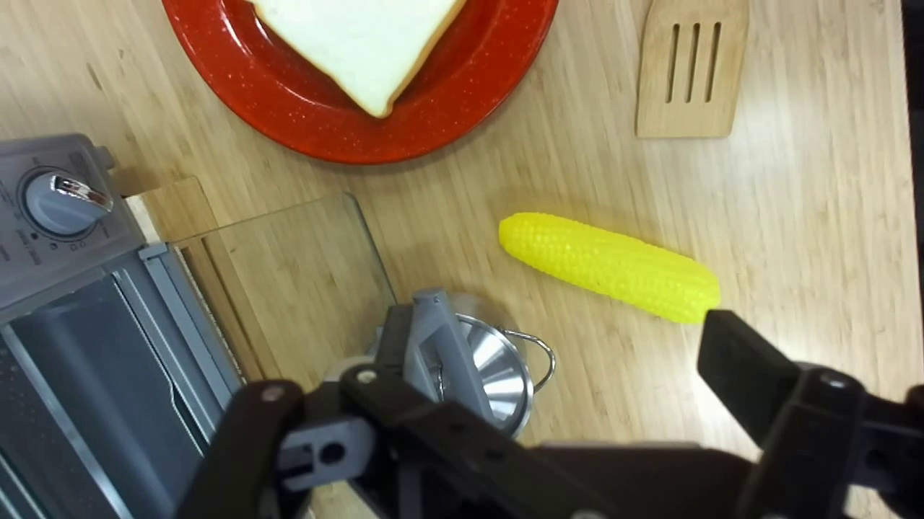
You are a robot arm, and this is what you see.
sensor-to-yellow corn cob distance (cm):
34.9
the yellow corn cob est. width (cm):
4.3
the yellow corn cob span (cm):
15.3
